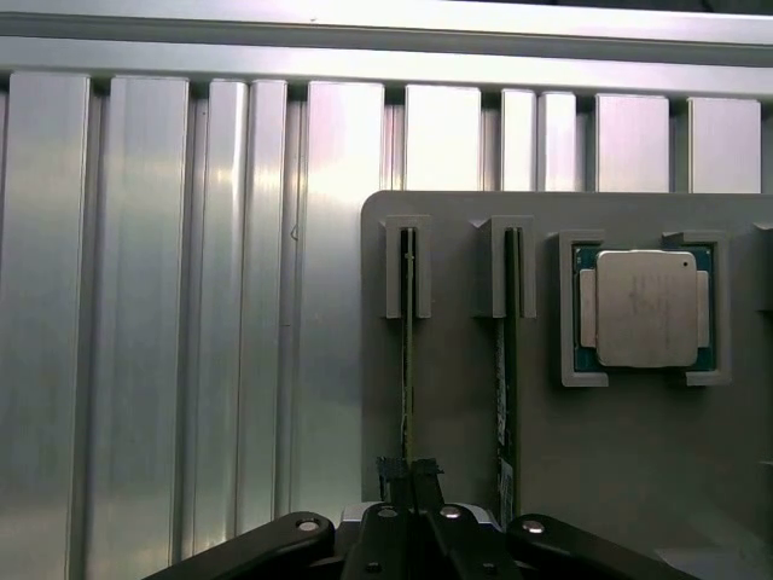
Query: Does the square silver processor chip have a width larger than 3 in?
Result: no
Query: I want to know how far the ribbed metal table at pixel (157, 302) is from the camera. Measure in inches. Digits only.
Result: 7.4
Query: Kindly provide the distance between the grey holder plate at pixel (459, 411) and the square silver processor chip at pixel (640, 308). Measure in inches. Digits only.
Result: 3.0
